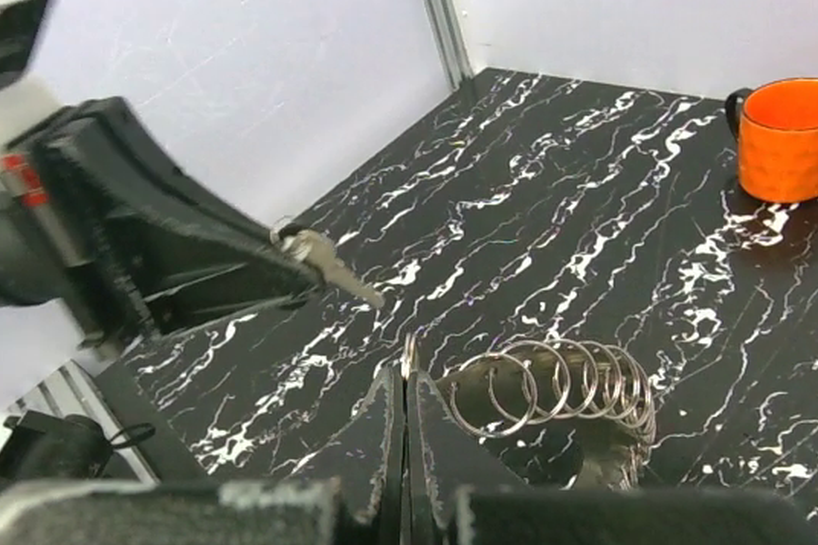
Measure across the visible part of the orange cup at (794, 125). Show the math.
Actual span ≈ 11.5 cm
Edge pixels: (785, 80), (810, 199)
Apparent span = √((810 - 785)² + (199 - 80)²) = 122 px
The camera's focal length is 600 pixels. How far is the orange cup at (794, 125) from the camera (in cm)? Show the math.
Depth = focal length · actual span / apparent span = 600 · 11.5 / 122 = 56.6 cm
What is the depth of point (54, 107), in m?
0.24
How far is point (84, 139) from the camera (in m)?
0.22
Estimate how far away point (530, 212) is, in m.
0.67
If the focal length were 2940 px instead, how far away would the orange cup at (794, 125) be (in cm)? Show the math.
Depth = focal length · actual span / apparent span = 2940 · 11.5 / 122 = 277.1 cm
